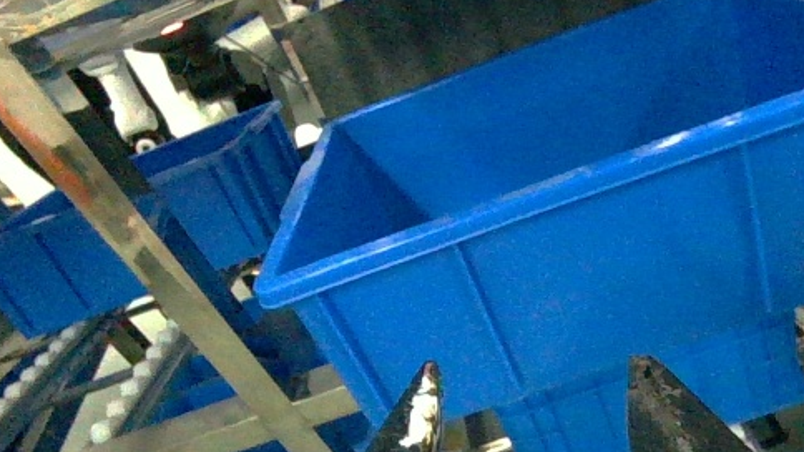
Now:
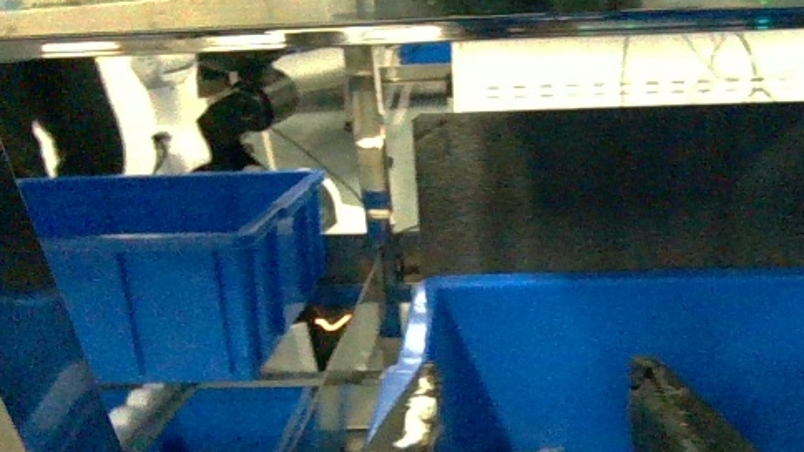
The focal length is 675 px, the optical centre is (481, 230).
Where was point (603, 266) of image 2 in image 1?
[435, 77]
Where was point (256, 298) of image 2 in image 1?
[250, 193]
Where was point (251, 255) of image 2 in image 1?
[237, 162]
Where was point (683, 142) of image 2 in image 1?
out of view
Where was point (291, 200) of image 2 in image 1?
[257, 122]
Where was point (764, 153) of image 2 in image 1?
out of view
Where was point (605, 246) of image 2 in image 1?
[431, 64]
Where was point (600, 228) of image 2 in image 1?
[423, 54]
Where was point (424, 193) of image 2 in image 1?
[309, 68]
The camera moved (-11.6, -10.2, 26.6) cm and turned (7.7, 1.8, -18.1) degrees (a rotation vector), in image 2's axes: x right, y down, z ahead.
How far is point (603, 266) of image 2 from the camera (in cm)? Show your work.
Same point in image 1: (435, 77)
Lens distortion: small
Corrected for the turn = (435, 77) rotated by (-7.7, -1.8, 18.1) degrees = (450, 159)
Parallax in x = 450 - 603 = -153 px
Pixels from centre = 450 - 481 = -31 px
Depth = (focal length × move right - pixels from centre × move ahead) / parallax = (675 × (-11.6) - (-31) × 26.6) / (-153) = (-7830 - (-824.6)) / (-153) = -7005.4 / (-153) = 45.8 cm
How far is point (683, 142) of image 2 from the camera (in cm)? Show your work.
Same point in image 1: out of view, so can't triangulate
Estimated depth ≈ 42.9 cm
